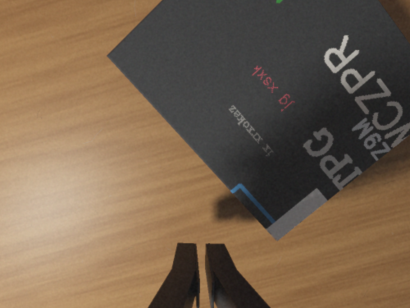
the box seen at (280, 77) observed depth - 10.9 cm
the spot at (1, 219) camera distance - 14.0 cm
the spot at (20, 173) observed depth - 13.6 cm
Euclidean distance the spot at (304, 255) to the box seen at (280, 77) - 11.5 cm
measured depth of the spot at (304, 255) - 16.3 cm
